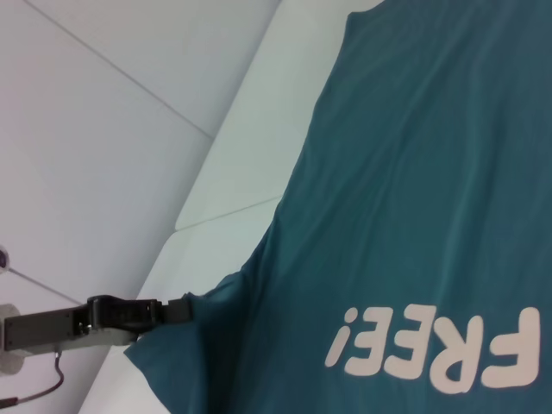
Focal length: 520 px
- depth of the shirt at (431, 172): 44.4 centimetres
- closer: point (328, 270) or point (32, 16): point (328, 270)
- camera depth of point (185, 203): 96.1 centimetres
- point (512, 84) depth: 42.5 centimetres
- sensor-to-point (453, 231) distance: 38.6 centimetres
